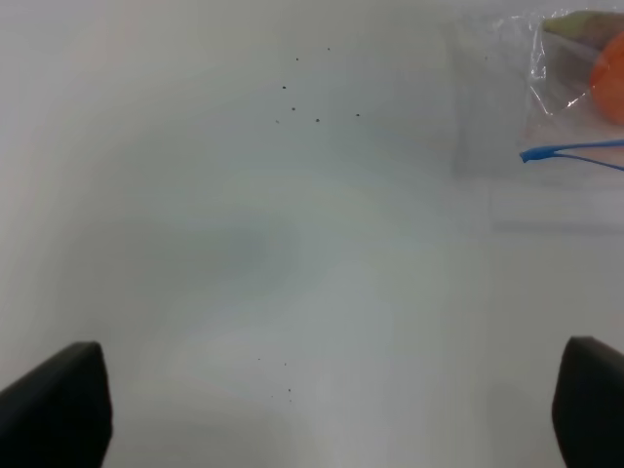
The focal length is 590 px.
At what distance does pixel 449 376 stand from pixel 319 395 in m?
0.082

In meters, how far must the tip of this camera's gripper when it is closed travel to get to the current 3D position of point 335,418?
0.243

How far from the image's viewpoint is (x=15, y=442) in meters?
0.083

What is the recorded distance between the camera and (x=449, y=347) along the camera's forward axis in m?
0.380

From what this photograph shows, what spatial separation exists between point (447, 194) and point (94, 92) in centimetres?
29.6

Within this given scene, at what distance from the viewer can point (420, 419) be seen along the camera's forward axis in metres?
0.353

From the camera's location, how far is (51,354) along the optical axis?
0.378 m

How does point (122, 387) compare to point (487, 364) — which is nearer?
point (122, 387)

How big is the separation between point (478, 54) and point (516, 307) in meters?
0.244

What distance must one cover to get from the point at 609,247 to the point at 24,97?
0.464 m

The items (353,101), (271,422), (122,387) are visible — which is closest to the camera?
(122,387)

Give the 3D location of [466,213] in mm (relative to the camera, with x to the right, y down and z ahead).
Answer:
(111, -18, 442)

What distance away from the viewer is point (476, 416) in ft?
1.158

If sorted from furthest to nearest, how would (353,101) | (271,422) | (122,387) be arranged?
1. (353,101)
2. (271,422)
3. (122,387)

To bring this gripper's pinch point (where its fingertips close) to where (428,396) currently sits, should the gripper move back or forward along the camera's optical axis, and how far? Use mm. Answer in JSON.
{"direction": "forward", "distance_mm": 237}

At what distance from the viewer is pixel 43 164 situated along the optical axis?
0.451 metres

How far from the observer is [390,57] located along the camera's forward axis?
1.699 ft

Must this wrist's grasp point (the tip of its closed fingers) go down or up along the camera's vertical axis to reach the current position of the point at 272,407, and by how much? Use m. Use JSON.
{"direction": "down", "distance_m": 0.072}

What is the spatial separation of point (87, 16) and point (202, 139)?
0.586 feet

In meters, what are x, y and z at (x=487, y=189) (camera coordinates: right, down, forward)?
(0.130, -0.037, 0.454)

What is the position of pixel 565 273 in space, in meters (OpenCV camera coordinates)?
(0.171, 0.025, 0.411)

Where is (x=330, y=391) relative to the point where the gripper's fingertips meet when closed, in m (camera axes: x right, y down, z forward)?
(0.004, 0.064, 0.240)

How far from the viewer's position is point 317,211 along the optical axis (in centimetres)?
44.0

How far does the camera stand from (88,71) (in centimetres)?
49.8

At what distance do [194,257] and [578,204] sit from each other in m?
0.287

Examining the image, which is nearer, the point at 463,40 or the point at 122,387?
the point at 122,387
